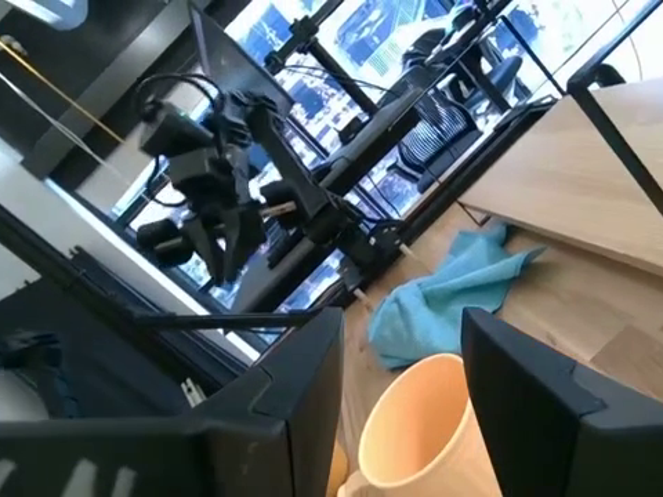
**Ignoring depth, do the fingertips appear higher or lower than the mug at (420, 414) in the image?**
Higher.

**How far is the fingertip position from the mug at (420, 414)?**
20.4 cm.

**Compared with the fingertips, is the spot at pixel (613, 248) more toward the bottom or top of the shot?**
Top.

